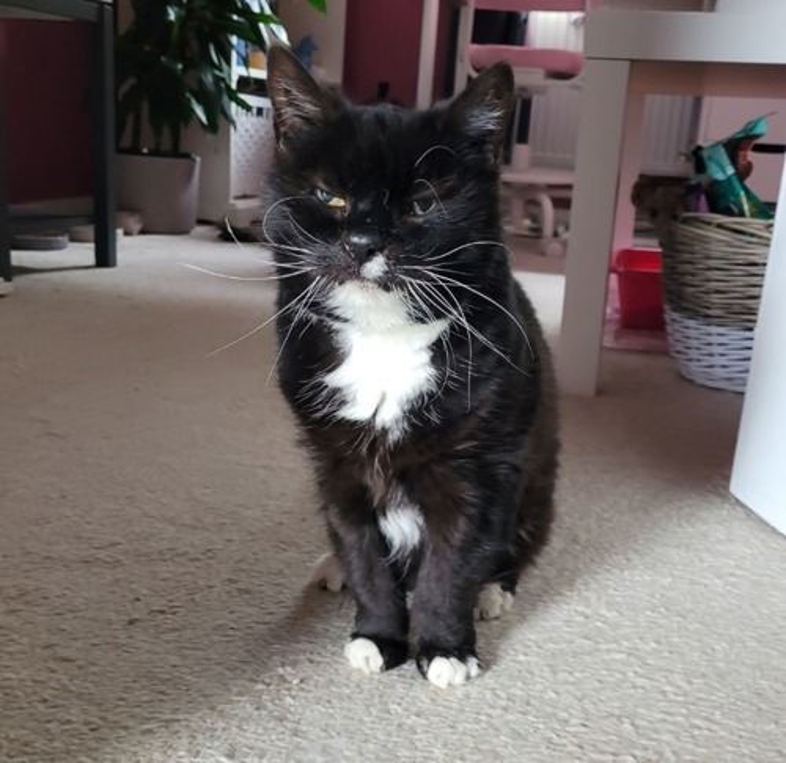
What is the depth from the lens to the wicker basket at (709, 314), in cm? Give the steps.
Edges: (719, 214), (691, 382)
Actual span parallel to the image plane ≈ 30.6 cm
Span in the image = √((719 − 691)² + (382 − 214)²) = 170 px
Focal length ≈ 880 px
Depth = focal length × actual span / span in the image = 880 × 30.6 / 170 = 158.4 cm
